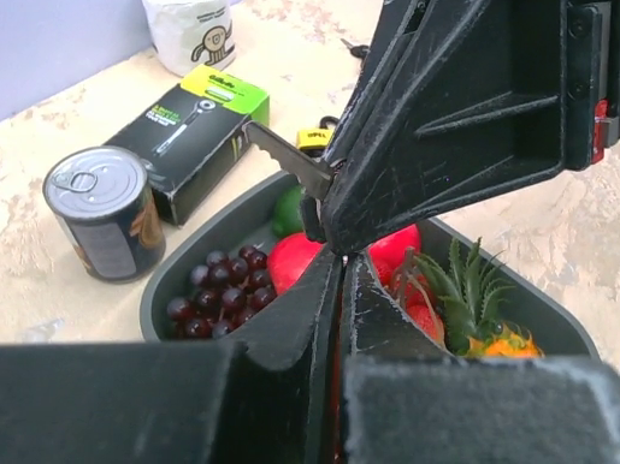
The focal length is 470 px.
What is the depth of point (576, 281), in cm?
52.6
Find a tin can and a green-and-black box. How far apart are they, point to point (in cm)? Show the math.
Tin can: at (102, 213), depth ≈ 35.5 cm
Green-and-black box: at (189, 134), depth ≈ 49.4 cm
Gap across the image ≈ 7.5 cm
Depth gap = 49.4 - 35.5 = 13.9 cm
Total distance = √(gap across the image² + depth gap²) = √(7.5² + 13.9²) = 15.8 cm
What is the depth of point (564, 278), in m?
0.53
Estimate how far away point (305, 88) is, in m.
0.66
